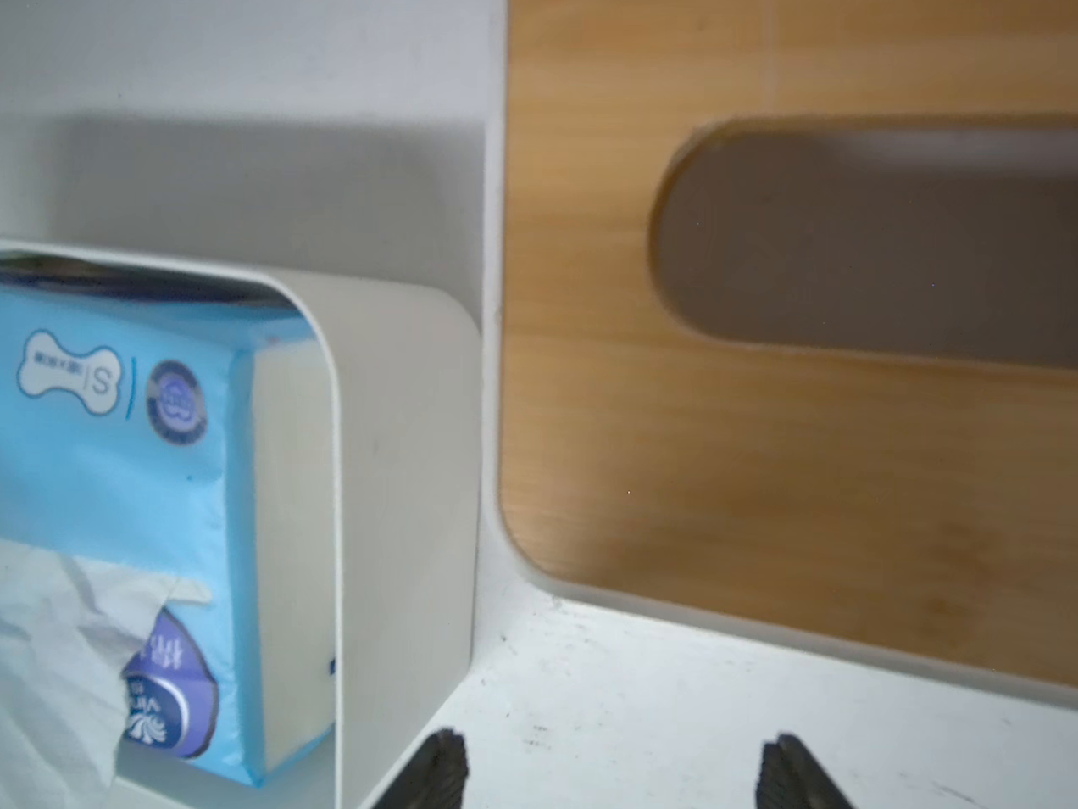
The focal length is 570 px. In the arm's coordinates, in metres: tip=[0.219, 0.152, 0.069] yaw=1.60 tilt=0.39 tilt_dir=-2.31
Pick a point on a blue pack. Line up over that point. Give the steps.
Blue pack: at (45, 388)
Going straight down, the gripper lands at: (672, 585)
Error right in the image ≈ -0.115 m
Error up in the image ≈ 0.054 m
Image right, in the arm's axes = (cos(yaw), sin(yaw)) = (cos(1.60), sin(1.60)) = (-0.029, 1.000)
Image up, in the arm's axes = (-sin(yaw), cos(yaw)) = (-1.000, -0.029)
Move = error right × image right + error up × image up = -0.115 × (-0.029, 1.000) + 0.054 × (-1.000, -0.029) = (-0.051, -0.117) m
Goal = tip + move = (0.219, 0.152) + (-0.051, -0.117) = (0.168, 0.035) m
Length of the move = √((-0.051)² + (-0.117)²) = 0.128 m
Lined up before moving (within 0.02 m)? 0.128 ≥ 0.02, so no
